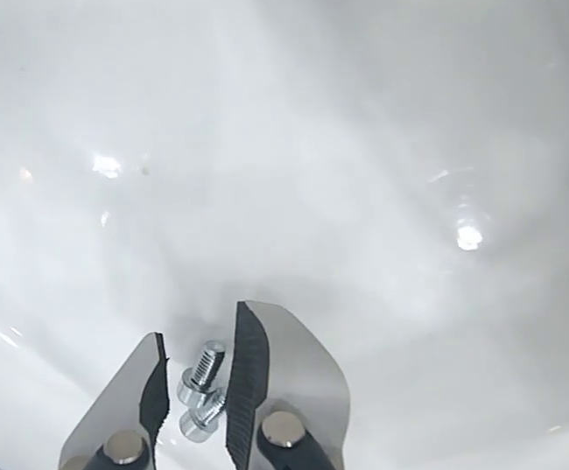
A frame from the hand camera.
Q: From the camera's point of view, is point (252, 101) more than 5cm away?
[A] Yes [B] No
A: [A]
